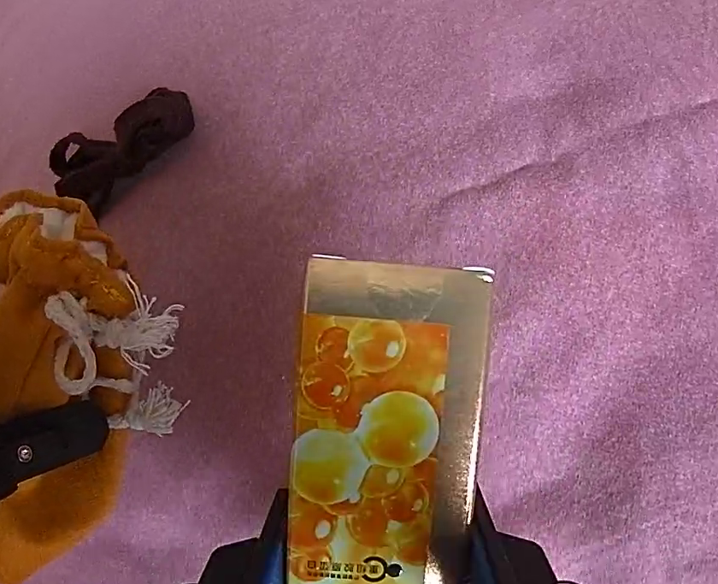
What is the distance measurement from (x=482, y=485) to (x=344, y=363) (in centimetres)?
7.8

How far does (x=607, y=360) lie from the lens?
142 millimetres

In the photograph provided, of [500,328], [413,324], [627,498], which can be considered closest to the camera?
[413,324]

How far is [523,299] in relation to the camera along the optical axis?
0.509 feet

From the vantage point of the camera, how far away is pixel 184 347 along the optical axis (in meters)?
0.196

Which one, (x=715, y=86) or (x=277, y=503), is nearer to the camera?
(x=277, y=503)

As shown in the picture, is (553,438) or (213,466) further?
(213,466)

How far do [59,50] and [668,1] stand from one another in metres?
0.367

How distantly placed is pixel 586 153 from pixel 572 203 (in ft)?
0.064

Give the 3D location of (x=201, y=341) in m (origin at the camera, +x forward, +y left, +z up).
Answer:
(0.194, 0.060, -0.018)

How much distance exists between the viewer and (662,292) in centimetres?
14.0

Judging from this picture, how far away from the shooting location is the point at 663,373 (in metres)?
0.134

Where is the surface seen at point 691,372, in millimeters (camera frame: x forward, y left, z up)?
(131, -97, -20)

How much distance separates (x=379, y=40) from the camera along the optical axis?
0.654 feet

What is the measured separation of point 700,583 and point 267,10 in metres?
0.290

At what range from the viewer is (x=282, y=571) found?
0.091 m

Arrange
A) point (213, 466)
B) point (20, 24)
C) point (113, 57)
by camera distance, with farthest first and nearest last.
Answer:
1. point (20, 24)
2. point (113, 57)
3. point (213, 466)

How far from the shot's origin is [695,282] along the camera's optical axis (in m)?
0.136

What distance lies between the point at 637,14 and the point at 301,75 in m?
0.138

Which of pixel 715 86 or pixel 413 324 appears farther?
pixel 715 86

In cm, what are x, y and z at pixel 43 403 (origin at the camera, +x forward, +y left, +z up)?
(13.0, 9.2, -2.9)

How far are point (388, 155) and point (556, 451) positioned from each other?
0.114 m

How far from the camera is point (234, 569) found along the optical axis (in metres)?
0.083
